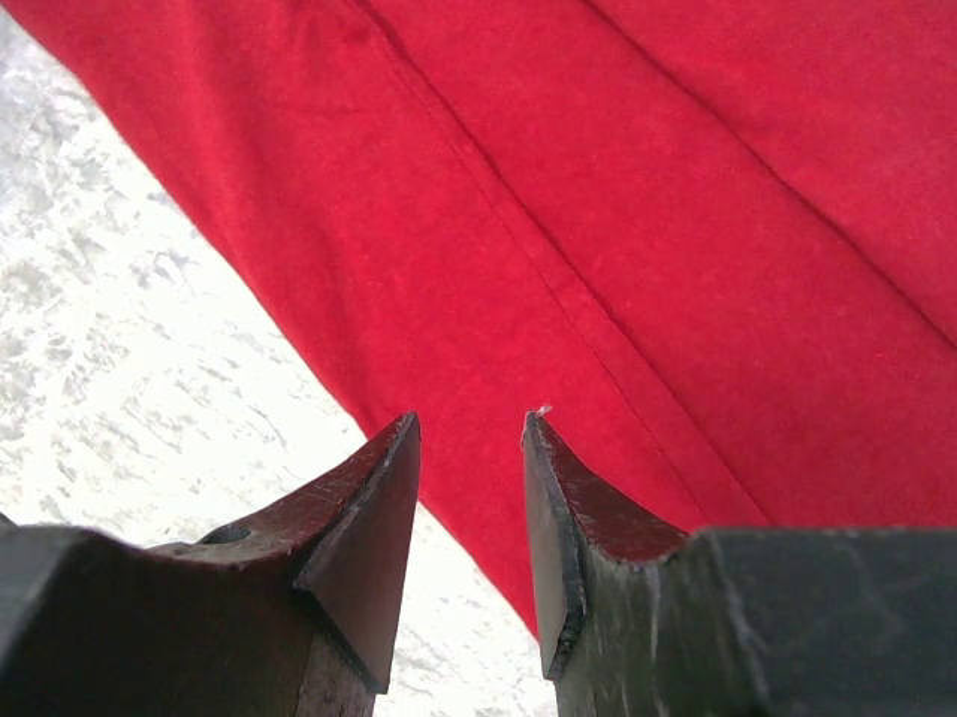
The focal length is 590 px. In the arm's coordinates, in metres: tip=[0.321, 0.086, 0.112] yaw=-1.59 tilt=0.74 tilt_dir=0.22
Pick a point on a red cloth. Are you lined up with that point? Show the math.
Red cloth: at (663, 220)
Where the gripper would land, going straight down: (532, 361)
Offset right in the picture ≈ 0.050 m
Offset up in the picture ≈ 0.057 m
Picture right, in the arm's axes = (cos(yaw), sin(yaw)) = (cos(-1.59), sin(-1.59)) = (-0.019, -1.000)
Picture up, in the arm's axes = (-sin(yaw), cos(yaw)) = (1.000, -0.019)
Move = offset right × picture right + offset up × picture up = 0.050 × (-0.019, -1.000) + 0.057 × (1.000, -0.019) = (0.056, -0.051) m
Target = tip + move = (0.321, 0.086) + (0.056, -0.051) = (0.377, 0.035) m
Distance to move = √(0.056² + (-0.051)²) = 0.076 m
Lined up (within 0.02 m)? 0.076 ≥ 0.02, so no
